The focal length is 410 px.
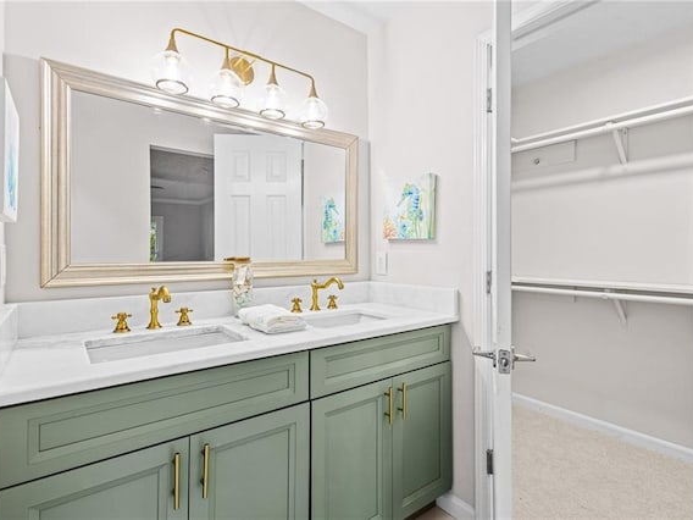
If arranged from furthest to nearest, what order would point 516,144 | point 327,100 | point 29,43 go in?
1. point 516,144
2. point 327,100
3. point 29,43

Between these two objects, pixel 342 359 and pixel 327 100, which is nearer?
pixel 342 359

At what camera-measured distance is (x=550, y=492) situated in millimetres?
2084

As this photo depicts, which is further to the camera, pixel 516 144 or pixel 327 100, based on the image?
pixel 516 144

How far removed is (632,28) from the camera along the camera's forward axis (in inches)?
95.5

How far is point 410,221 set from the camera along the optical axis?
6.80ft

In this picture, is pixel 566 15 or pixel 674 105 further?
pixel 674 105

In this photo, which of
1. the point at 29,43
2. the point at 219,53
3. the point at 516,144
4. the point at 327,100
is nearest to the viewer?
the point at 29,43

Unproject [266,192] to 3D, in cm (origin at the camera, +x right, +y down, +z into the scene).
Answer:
(-39, -33, 198)

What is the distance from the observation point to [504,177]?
1.15 m

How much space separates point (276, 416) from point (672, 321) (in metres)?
2.42

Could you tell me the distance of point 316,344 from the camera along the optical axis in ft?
4.56

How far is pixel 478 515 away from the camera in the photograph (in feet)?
5.71

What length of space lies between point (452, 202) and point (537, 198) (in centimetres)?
151

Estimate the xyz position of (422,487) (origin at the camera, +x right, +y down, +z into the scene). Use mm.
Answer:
(325, 975, 1750)

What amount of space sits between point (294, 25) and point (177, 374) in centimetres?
182

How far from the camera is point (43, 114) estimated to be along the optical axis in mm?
1371

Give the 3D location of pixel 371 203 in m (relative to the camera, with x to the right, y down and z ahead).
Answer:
(0.14, -0.33, 2.37)

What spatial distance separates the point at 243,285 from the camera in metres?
1.78

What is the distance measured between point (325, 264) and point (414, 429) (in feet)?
3.03

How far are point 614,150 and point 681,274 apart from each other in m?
0.85

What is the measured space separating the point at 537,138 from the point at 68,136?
2.76 metres

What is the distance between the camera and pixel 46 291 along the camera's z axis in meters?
1.39
